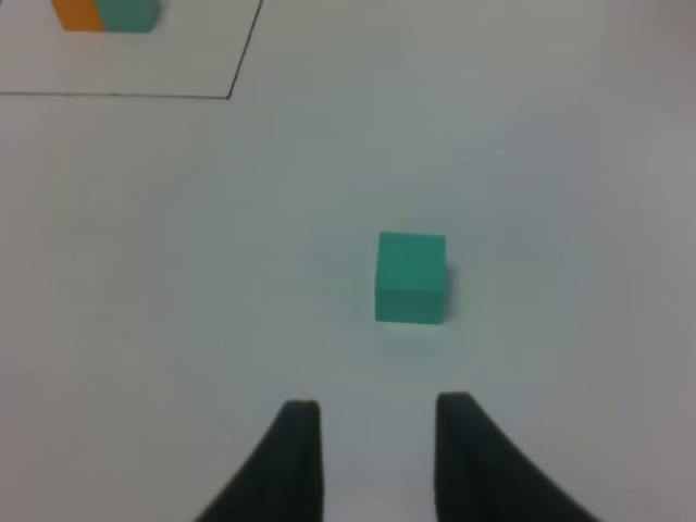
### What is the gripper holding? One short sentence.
The gripper isn't holding anything.

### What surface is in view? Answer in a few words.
A plain, pale grey-white surface

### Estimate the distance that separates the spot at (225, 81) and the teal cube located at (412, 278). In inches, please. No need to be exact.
11

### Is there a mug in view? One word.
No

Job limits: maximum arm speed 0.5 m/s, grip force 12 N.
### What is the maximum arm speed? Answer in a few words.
0.5 m/s

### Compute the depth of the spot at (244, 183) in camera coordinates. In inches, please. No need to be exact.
19

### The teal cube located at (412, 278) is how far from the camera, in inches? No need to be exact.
15

